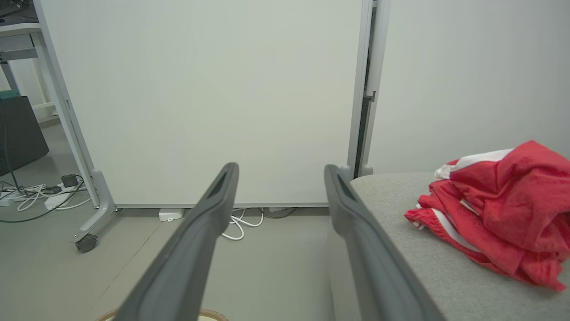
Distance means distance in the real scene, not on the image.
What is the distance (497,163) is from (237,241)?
0.752 meters

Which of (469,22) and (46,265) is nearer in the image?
(469,22)

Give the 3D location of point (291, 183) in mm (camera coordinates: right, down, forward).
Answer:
(32, 87, 827)

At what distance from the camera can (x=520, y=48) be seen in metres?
0.599

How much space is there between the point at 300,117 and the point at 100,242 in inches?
34.60

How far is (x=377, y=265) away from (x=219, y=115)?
0.730 meters

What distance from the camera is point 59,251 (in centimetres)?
76.1

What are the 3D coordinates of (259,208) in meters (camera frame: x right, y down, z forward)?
(-0.098, 0.208, 0.937)

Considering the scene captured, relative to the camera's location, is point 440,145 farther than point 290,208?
No

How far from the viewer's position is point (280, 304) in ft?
1.925

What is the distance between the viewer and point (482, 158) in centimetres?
25.7

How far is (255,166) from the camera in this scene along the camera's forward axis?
2.636ft

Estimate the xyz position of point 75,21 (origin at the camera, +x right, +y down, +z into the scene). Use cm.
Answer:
(-62.7, -42.1, 61.7)

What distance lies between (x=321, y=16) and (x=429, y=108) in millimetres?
446

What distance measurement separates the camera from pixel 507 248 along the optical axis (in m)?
0.223

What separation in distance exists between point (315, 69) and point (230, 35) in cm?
26.7

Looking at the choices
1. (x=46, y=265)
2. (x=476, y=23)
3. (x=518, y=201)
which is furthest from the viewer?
(x=46, y=265)

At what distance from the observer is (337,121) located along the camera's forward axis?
0.725 m

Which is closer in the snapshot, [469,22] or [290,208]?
[469,22]

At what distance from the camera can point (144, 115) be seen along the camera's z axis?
0.735m

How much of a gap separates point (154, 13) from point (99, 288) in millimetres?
832

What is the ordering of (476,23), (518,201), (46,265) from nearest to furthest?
(518,201), (476,23), (46,265)

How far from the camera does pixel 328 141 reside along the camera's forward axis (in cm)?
75.4
